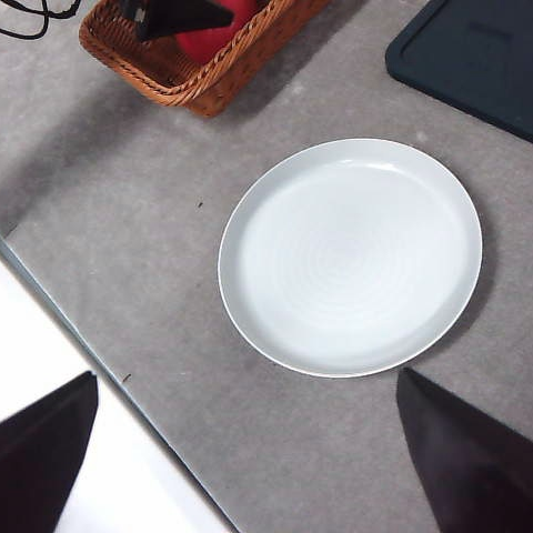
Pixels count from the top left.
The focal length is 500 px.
After exchanging the two side halves of this picture, would the left half contain the part of the dark tray located at 511,61?

yes

Suppose the image is cut in two down the middle and only the left piece is saved. Is the part of the dark tray located at 511,61 in the saved piece?

no

Someone sharing the camera's viewpoint is told to glance toward the plate located at 351,250. With 12 o'clock straight ahead, should they glance nearer 9 o'clock or 3 o'clock?

3 o'clock

Which side of the glossy red tomato located at 200,44 is its near side to the gripper, right or left, as the camera sees it?

right

